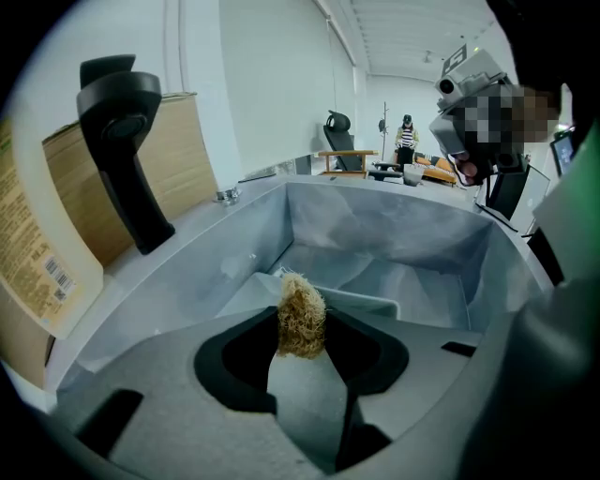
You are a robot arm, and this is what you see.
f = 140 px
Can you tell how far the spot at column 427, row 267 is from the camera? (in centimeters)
19.6cm.
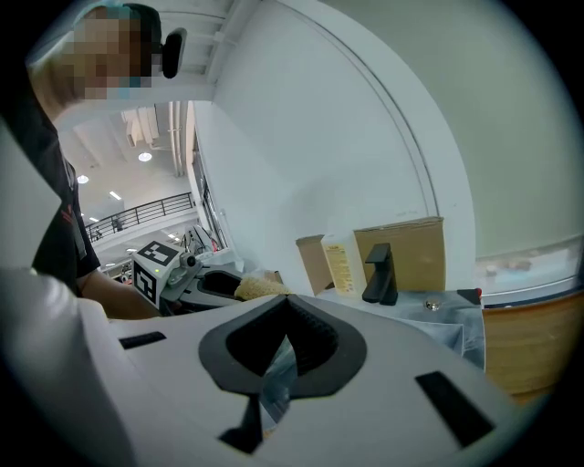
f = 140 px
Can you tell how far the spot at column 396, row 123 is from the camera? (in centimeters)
27.1cm.
